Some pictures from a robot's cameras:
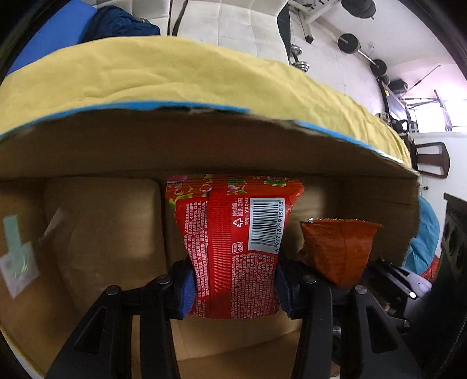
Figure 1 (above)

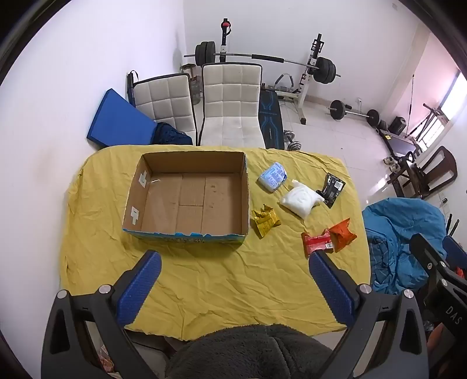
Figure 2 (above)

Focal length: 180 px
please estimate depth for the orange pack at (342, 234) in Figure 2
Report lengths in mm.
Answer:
The orange pack at (342, 234) in Figure 2 has a depth from the camera of 494 millimeters.
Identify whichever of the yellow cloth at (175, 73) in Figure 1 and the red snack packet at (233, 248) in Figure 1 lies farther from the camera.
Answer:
Ranking the yellow cloth at (175, 73) in Figure 1 and the red snack packet at (233, 248) in Figure 1 by depth, the farther comes out as the yellow cloth.
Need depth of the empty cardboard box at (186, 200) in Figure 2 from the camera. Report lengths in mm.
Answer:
Judging by eye, the empty cardboard box at (186, 200) in Figure 2 is 568 millimeters from the camera.
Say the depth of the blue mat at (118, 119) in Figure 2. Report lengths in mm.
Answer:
The blue mat at (118, 119) in Figure 2 has a depth from the camera of 704 millimeters.
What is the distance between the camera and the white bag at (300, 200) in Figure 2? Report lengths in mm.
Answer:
The scene depth at the white bag at (300, 200) in Figure 2 is 543 millimeters.
